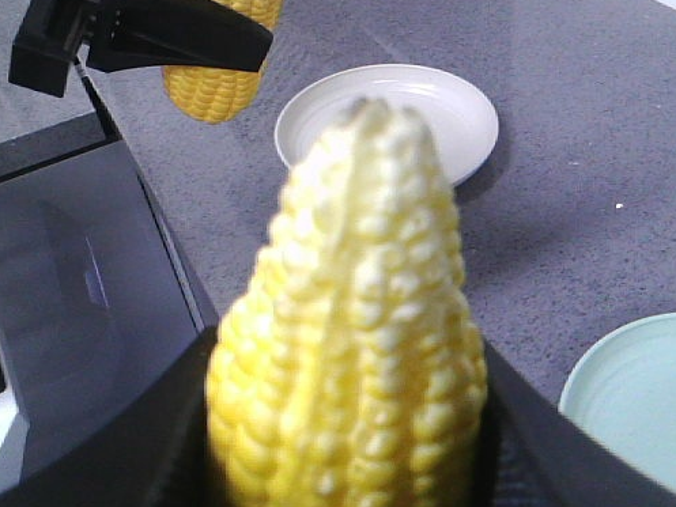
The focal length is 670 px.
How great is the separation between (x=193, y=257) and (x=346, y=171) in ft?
1.579

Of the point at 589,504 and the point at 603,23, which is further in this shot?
the point at 603,23

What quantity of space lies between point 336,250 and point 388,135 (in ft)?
0.049

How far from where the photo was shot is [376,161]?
0.254 feet

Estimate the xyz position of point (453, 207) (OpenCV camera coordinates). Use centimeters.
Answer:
(1.5, -0.6, 8.8)

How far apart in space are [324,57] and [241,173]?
0.217 m

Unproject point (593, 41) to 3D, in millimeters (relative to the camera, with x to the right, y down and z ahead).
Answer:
(283, -235, 727)

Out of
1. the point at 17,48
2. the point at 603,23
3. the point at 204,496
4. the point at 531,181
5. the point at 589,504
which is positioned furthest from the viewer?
the point at 603,23

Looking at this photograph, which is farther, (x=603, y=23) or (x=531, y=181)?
(x=603, y=23)

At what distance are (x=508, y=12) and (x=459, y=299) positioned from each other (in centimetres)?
78.5

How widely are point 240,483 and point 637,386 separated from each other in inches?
15.46

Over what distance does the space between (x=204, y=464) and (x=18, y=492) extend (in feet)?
0.094

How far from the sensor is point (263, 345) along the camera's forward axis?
8.2cm

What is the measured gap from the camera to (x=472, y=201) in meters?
0.566

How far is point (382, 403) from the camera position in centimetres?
8.1

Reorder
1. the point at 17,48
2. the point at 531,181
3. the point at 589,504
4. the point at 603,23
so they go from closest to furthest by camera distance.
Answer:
the point at 589,504 → the point at 17,48 → the point at 531,181 → the point at 603,23

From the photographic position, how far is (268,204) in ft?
1.909

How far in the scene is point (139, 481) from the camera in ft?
0.236

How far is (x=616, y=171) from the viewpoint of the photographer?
579 mm

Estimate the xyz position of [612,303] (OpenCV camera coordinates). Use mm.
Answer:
(196, 36, 481)

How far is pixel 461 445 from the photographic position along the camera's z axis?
0.087 m

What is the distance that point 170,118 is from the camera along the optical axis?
0.688 metres

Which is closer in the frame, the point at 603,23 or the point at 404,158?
the point at 404,158
